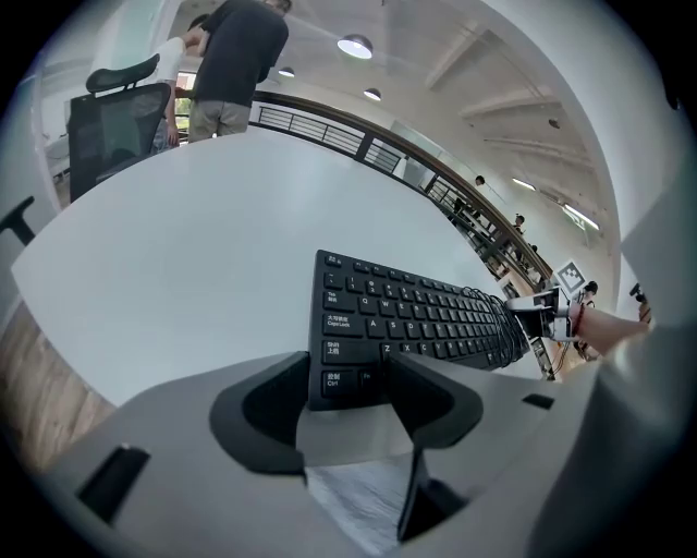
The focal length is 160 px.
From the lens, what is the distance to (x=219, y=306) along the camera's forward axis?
95 mm

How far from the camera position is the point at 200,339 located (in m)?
0.08

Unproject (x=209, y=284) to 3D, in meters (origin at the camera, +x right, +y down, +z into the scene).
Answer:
(-0.102, 0.008, 0.101)

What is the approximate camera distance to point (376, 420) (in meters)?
0.09

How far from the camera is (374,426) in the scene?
0.09m

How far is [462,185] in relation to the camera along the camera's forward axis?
83.0 cm

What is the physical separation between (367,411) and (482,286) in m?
0.40

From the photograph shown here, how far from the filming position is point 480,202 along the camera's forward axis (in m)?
0.86

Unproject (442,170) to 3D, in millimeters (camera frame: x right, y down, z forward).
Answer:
(570, -626, 807)

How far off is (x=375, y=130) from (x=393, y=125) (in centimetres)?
489.7

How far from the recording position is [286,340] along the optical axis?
0.333 ft

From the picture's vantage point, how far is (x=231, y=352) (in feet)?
0.27

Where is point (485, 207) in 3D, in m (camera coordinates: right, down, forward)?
(0.932, -0.456, 0.874)

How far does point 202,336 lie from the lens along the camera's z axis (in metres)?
0.08
